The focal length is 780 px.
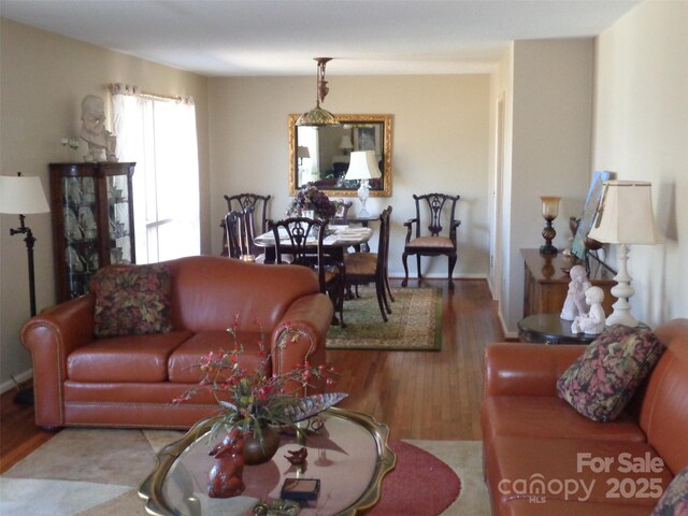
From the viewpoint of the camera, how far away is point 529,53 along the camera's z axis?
602cm

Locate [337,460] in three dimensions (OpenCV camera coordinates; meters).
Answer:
(-0.02, 0.71, 2.74)

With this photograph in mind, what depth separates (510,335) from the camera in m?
6.21

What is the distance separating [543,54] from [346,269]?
2.38m

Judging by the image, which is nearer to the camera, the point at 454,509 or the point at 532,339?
the point at 454,509

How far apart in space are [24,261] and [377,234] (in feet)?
15.5

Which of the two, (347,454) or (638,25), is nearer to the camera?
(347,454)

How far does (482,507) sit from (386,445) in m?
0.68

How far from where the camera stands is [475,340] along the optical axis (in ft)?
20.2

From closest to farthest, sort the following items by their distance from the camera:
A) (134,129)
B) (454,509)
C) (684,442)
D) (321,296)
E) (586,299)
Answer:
(684,442) < (454,509) < (586,299) < (321,296) < (134,129)

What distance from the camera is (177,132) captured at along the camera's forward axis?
8.02 m

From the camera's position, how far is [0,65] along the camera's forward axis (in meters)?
4.83

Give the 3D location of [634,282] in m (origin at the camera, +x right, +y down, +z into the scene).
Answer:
(1.73, 0.14, 4.64)

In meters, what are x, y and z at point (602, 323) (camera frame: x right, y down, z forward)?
(1.28, 0.32, 3.88)

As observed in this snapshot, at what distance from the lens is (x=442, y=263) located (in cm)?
911

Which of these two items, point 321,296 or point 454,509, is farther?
point 321,296

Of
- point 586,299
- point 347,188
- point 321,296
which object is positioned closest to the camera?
point 586,299

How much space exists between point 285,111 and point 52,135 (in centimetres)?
396

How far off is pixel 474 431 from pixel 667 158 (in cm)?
172

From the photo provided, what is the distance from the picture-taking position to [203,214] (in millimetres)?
9023

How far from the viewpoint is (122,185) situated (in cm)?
584

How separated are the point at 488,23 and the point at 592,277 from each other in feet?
5.93

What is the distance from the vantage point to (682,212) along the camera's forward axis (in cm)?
375
